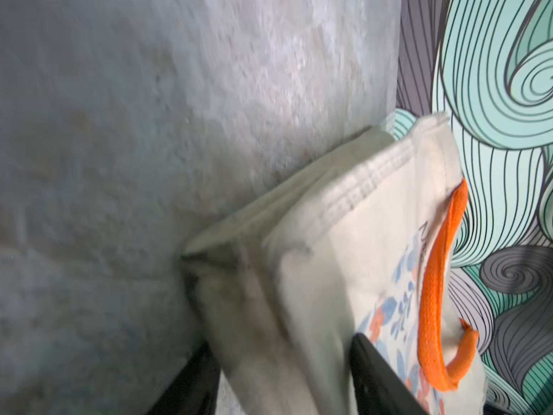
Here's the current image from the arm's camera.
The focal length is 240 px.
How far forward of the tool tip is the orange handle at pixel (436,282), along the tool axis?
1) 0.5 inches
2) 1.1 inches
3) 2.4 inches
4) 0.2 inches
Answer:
3)
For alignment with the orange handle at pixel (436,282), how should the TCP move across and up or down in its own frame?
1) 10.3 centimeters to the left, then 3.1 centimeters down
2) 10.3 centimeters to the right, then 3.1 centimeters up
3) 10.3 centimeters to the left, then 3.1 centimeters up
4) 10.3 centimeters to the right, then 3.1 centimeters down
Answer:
4)
